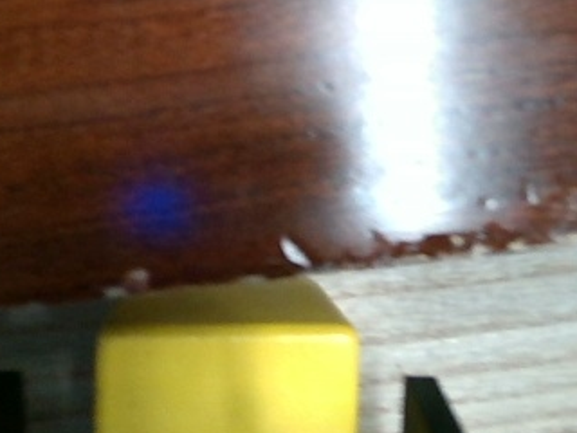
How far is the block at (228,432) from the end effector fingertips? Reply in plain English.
Distance from the claw tips to the block at (228,432) is estimated at 1.3 in.
